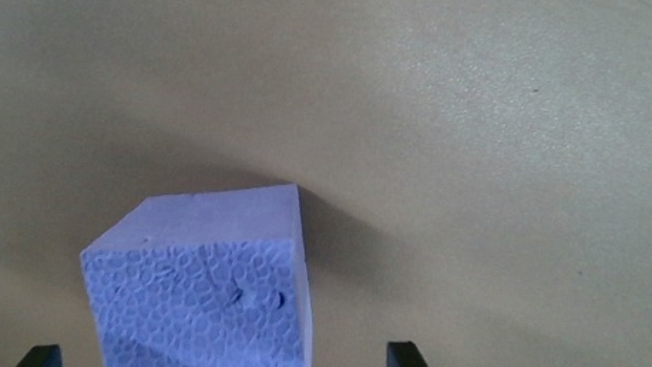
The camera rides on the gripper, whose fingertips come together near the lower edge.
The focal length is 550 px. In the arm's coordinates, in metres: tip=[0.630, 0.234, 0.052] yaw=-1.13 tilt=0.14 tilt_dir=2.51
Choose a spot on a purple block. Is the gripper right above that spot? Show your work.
Purple block: at (197, 286)
Where the gripper would land: (226, 350)
Gap right in the picture ≈ -0.006 m
Gap up in the picture ≈ 0.025 m
Picture right, in the arm's axes = (cos(yaw), sin(yaw)) = (cos(-1.13), sin(-1.13)) = (0.427, -0.904)
Picture up, in the arm's axes = (-sin(yaw), cos(yaw)) = (0.904, 0.427)
Move = gap right × picture right + gap up × picture up = -0.006 × (0.427, -0.904) + 0.025 × (0.904, 0.427) = (0.020, 0.016) m
New position = tip + move = (0.630, 0.234) + (0.020, 0.016) = (0.650, 0.250) m
Length of the move = √(0.020² + 0.016²) = 0.026 m
Lined up (within 0.02 m)? 0.026 ≥ 0.02, so no
